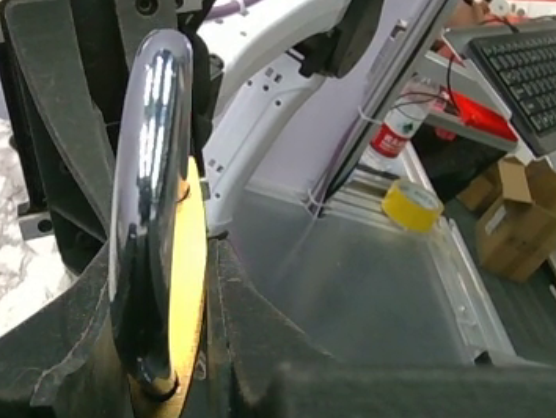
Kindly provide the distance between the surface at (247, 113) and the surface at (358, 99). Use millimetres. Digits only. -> 384
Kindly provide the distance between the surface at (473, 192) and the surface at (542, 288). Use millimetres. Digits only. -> 496
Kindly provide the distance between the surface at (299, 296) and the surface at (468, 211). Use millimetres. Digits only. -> 2284
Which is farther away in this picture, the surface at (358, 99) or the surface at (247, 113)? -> surface at (358, 99)
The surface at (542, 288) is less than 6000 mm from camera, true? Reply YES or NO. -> YES
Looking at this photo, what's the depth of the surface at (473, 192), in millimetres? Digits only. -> 2936
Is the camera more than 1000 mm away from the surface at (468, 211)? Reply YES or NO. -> YES
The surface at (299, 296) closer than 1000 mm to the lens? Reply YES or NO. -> YES
